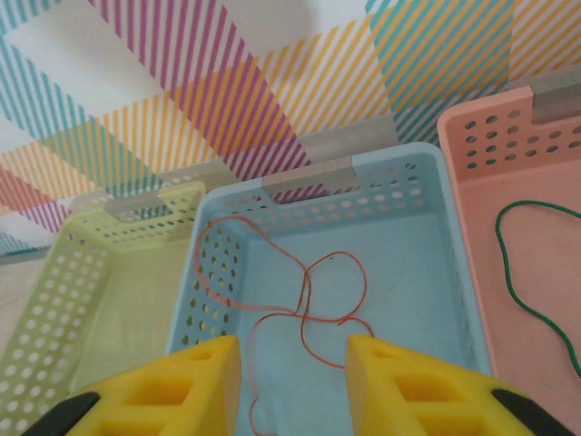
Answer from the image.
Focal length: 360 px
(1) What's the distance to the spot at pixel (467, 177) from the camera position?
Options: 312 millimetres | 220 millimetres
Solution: 312 millimetres
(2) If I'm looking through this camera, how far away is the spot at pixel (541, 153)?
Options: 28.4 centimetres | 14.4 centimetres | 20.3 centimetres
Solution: 28.4 centimetres
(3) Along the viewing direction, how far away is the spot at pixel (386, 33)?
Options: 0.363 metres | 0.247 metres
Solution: 0.247 metres
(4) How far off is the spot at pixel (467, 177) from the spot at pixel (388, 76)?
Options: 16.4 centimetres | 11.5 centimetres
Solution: 11.5 centimetres
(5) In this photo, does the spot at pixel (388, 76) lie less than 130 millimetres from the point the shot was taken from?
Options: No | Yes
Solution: No
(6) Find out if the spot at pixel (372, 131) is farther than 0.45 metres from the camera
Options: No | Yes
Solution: No
